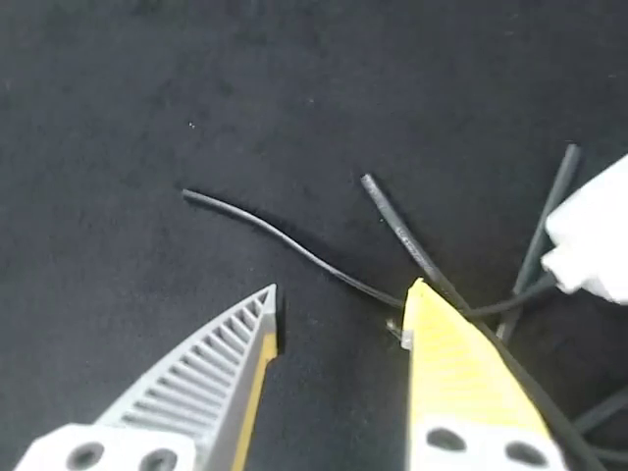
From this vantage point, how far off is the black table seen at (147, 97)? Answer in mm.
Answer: 167 millimeters
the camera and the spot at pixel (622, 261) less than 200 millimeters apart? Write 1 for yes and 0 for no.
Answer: 1
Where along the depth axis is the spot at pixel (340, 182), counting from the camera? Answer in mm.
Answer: 155 millimeters
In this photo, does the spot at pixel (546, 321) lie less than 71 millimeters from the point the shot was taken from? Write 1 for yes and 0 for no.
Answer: 0
